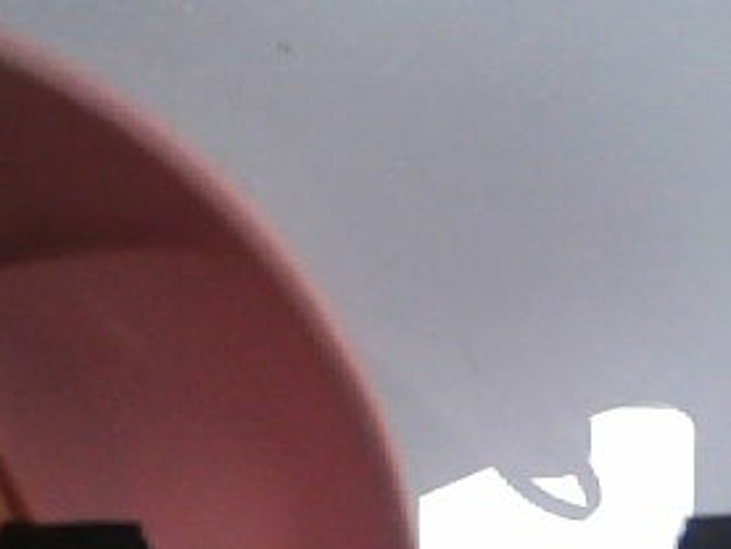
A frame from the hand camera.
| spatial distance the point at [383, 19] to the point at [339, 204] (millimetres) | 28 |
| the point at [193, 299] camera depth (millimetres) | 170 |
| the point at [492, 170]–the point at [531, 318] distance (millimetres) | 23 |
